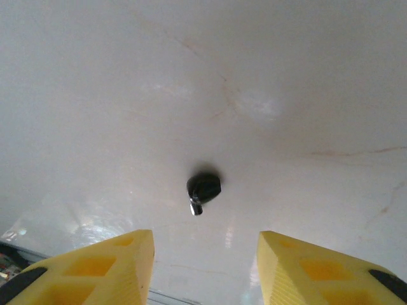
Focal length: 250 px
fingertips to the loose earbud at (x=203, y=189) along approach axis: 0.03 m
